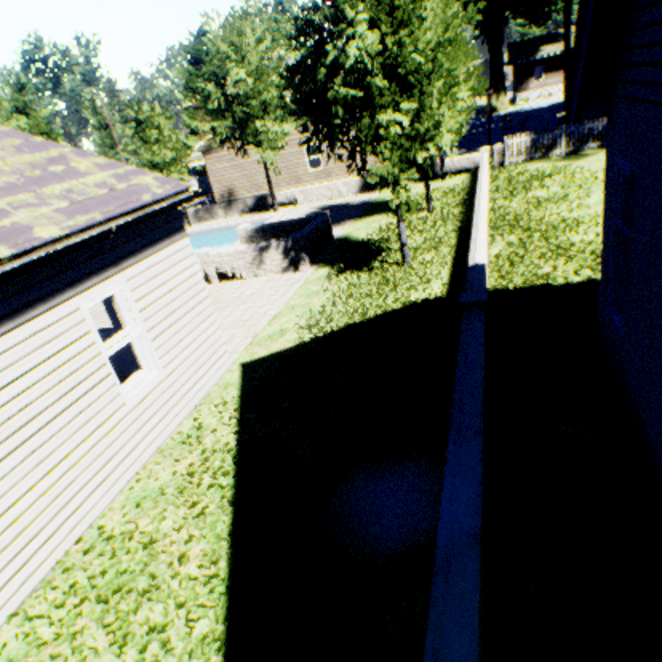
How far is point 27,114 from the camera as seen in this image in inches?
1442

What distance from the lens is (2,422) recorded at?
5665 mm

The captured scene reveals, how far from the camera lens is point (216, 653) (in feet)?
14.5

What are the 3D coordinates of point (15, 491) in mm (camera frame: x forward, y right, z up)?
(5664, -3593, -1842)

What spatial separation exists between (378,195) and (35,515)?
23.2 metres

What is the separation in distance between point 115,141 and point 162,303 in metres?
75.8

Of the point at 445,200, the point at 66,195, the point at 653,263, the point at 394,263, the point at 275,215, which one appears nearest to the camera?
the point at 653,263

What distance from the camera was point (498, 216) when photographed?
17.2m

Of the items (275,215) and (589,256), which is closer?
(589,256)

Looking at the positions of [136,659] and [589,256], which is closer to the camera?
[136,659]

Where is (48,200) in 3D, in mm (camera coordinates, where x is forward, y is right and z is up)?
(7018, -3700, 1661)

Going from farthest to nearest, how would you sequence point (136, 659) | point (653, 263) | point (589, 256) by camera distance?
point (589, 256)
point (653, 263)
point (136, 659)

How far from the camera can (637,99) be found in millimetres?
5691

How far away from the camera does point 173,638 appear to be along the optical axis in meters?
4.67

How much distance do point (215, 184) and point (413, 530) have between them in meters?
34.9

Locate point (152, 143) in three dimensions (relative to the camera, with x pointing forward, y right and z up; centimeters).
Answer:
(2867, -943, 973)

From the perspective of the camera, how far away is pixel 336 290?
13655 mm

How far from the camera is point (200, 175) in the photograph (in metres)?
59.9

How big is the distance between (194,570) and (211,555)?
0.24m

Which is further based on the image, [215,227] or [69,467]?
[215,227]

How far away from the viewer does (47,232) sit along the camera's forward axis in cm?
644

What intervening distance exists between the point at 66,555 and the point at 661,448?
694 centimetres

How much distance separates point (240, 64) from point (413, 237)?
48.8 ft
